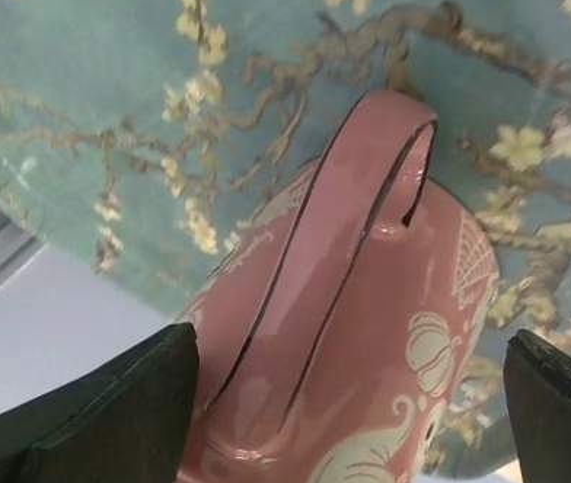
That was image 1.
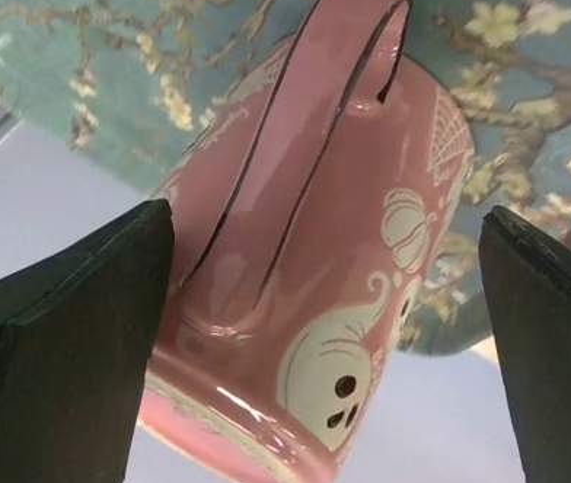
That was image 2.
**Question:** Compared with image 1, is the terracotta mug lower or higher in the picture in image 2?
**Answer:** higher

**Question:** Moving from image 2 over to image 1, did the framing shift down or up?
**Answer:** up

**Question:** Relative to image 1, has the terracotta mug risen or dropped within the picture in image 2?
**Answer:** risen

